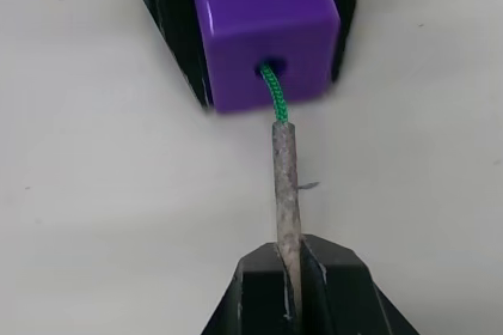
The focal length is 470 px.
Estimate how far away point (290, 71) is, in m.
0.109
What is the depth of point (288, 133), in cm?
10.0
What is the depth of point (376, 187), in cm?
10.9
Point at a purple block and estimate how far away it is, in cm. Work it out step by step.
Pixel: (264, 2)
Edge pixels: (200, 26), (334, 4)
Apparent size = sqrt((334 - 200)^2 + (26 - 4)^2) = 136 px
True size: about 2.9 cm
Depth = focal length * true size / apparent size = 470 * 2.9 / 136 = 10.0 cm
